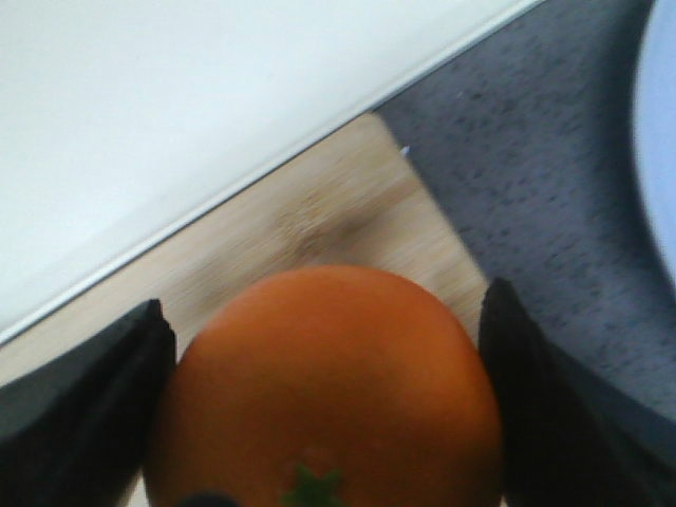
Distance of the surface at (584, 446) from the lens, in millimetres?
76 mm
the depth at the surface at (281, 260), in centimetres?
17.8 cm
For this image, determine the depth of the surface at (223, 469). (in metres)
0.083 m
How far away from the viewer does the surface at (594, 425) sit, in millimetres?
74 mm
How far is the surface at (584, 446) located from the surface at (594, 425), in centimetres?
0.4 cm
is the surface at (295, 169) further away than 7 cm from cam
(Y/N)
Y
